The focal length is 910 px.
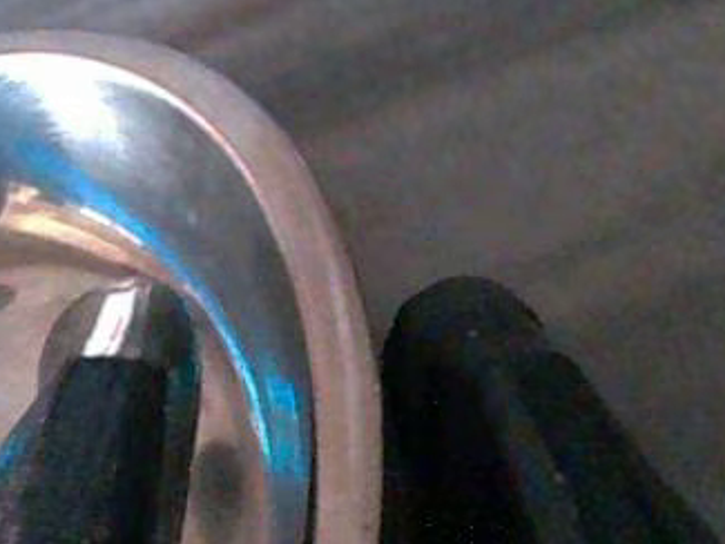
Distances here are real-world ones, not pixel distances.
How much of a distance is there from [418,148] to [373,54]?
0.021 metres

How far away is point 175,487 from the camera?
78 mm

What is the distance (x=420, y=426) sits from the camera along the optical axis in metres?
0.091

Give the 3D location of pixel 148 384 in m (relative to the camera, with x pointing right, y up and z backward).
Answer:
(-0.020, -0.010, -0.082)

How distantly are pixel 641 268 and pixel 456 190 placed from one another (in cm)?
2.4

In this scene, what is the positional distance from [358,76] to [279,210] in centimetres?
2.8

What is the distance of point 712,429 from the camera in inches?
3.38

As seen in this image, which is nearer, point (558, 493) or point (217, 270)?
point (558, 493)

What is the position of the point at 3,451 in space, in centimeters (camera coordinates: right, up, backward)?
(-3.0, -1.5, -7.3)

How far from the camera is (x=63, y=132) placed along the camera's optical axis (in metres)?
0.147

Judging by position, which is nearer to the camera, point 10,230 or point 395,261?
point 395,261

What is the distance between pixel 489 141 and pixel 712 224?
0.028 metres

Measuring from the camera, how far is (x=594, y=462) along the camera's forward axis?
0.078 metres

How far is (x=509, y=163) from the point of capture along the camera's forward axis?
113mm

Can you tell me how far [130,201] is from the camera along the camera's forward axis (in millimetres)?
143

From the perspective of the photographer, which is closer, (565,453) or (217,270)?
(565,453)

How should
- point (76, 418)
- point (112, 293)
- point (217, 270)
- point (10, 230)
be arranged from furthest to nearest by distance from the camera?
1. point (10, 230)
2. point (217, 270)
3. point (112, 293)
4. point (76, 418)

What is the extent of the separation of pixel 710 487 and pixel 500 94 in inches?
2.28

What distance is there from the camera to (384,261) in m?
0.109

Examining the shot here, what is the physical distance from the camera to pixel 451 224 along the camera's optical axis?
0.356 ft

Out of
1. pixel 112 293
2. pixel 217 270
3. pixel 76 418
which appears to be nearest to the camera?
pixel 76 418

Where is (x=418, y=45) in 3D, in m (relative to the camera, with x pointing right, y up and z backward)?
(0.008, 0.032, -0.130)
